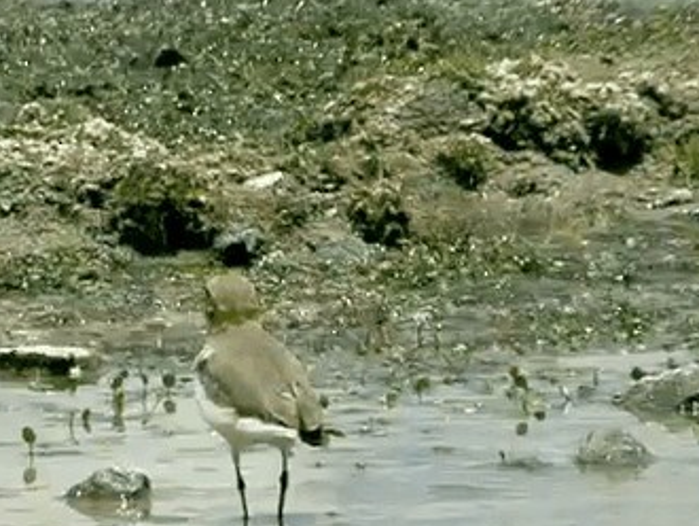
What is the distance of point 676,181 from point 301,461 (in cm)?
432

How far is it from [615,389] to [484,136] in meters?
3.26

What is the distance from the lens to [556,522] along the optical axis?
12.3 metres

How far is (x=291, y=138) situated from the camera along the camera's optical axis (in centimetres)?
1761

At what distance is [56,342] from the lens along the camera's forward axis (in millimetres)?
15068

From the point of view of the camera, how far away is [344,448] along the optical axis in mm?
13373

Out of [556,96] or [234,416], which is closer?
[234,416]

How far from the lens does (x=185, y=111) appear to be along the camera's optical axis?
60.5 feet

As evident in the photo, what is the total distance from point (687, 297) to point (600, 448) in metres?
2.56

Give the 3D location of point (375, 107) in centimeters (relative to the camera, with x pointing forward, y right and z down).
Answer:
(1736, 12, -68)

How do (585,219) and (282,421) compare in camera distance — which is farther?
(585,219)

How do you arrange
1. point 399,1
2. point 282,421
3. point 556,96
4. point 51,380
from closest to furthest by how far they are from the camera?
point 282,421 → point 51,380 → point 556,96 → point 399,1

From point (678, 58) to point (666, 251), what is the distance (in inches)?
115

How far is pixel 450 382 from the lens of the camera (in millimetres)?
14252

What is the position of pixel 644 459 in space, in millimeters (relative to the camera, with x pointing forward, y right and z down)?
(12998, 962, 638)

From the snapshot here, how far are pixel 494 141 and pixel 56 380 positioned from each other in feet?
11.1

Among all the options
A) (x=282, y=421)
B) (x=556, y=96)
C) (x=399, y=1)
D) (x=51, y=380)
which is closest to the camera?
(x=282, y=421)

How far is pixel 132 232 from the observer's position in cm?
1618

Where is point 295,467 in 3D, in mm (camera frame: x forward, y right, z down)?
(13215, -179, 677)

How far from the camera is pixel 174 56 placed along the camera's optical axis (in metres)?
19.5

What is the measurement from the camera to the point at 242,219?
1636 centimetres

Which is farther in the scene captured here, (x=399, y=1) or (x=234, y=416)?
(x=399, y=1)

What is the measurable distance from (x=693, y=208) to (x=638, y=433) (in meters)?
3.56
